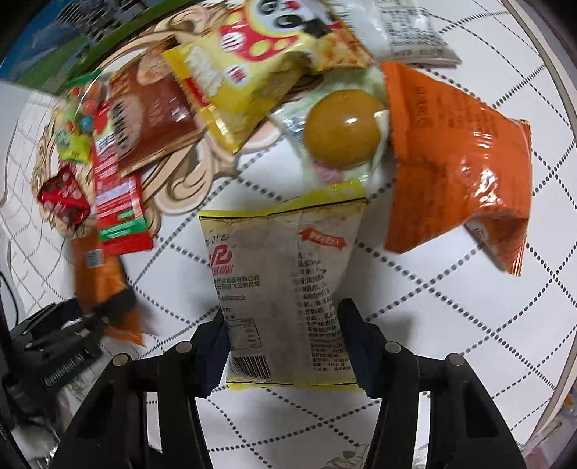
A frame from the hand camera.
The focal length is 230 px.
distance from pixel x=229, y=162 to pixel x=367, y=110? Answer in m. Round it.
0.06 metres
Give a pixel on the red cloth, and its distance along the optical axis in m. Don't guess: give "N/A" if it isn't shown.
N/A
